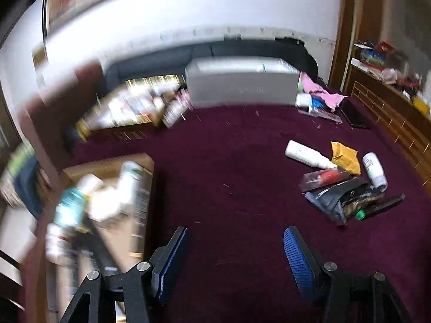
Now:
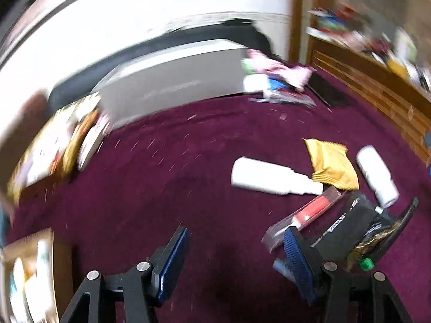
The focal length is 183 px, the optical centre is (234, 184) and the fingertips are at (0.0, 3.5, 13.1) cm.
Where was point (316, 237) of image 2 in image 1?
[328, 186]
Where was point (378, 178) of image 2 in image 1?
[374, 171]
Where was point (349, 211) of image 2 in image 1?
[350, 179]
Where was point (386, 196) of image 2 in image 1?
[378, 182]
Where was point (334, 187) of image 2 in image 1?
[345, 170]
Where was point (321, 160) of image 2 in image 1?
[338, 152]
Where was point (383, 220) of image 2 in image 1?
[372, 190]
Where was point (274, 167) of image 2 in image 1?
[310, 149]
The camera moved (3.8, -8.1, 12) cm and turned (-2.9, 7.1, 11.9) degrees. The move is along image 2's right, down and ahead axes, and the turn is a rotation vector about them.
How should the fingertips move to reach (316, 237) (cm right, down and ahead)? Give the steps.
Same point in image 1: (328, 186)
Lens distortion: too large to triangulate
Estimated depth: about 14.0 cm
Right of the camera: about 7.0 cm
Down from the camera: about 4.5 cm
Offset = (right, down, depth) - fingertips = (7.0, 4.5, 14.0) - (0.0, 3.5, 13.1) = (7.0, 1.0, 0.9) cm
Between the fingers? no
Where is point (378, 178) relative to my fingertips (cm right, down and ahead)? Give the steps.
Same point in image 1: (374, 171)
Lens distortion: too large to triangulate
Estimated depth: about 17.2 cm
Right of the camera: about 17.6 cm
Down from the camera: about -0.7 cm
Offset = (right, down, depth) - fingertips = (17.6, -0.7, 17.2) - (0.0, 3.5, 13.1) = (17.6, -4.2, 4.1) cm
Between the fingers? no
